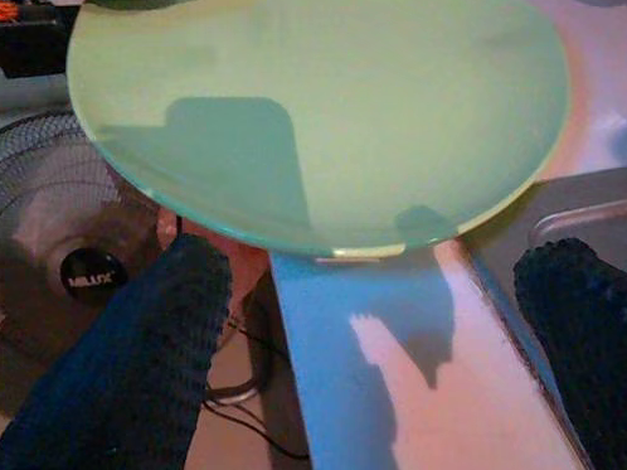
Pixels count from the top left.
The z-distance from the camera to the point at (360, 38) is 25.5 cm.
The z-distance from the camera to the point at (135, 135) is 19.9 cm.
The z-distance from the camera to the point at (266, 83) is 22.8 cm.
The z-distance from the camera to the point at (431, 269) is 17.5 cm.
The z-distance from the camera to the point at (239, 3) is 26.5 cm.
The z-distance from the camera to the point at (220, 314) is 9.7 cm.
